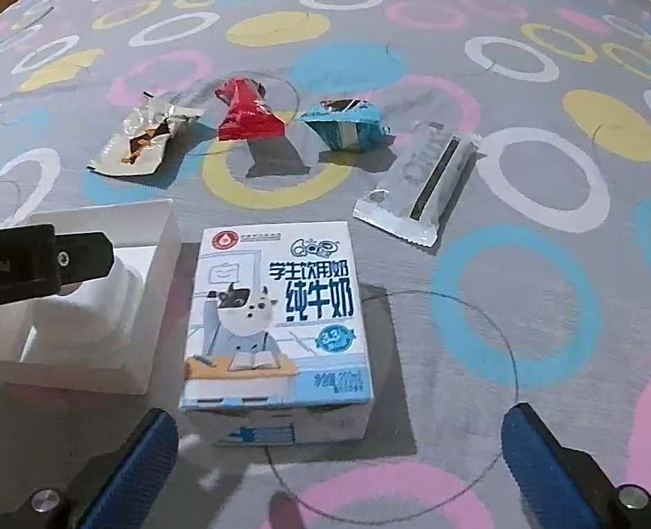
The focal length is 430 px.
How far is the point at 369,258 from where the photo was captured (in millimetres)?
221

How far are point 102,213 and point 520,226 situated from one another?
24.3cm

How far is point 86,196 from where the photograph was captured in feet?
0.845

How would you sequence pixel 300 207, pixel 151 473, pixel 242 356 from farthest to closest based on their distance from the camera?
1. pixel 300 207
2. pixel 242 356
3. pixel 151 473

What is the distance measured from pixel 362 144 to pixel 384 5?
1.024 feet

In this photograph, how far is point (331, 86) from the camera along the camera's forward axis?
32.8cm

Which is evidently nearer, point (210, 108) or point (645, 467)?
point (645, 467)

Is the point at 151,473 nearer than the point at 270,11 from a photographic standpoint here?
Yes

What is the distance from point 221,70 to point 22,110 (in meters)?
0.231

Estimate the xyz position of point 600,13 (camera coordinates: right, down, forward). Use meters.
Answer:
(0.481, -0.465, 0.546)

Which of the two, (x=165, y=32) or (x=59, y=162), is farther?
(x=165, y=32)

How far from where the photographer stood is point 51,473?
14.8 centimetres

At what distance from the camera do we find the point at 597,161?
277 millimetres

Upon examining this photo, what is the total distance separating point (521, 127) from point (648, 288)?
158 mm

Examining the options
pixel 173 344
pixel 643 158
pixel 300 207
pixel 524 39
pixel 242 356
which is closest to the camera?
pixel 242 356

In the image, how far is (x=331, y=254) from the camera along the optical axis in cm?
16.9

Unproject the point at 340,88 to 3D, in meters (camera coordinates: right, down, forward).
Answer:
(0.011, -0.143, 0.326)

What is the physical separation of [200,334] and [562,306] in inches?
7.03

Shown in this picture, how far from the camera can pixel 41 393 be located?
17.1 centimetres

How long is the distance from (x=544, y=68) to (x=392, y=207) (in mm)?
291

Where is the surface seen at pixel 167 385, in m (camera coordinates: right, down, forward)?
(-0.071, 0.053, 0.176)

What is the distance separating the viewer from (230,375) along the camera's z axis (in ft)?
0.441

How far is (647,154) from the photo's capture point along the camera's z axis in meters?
0.288
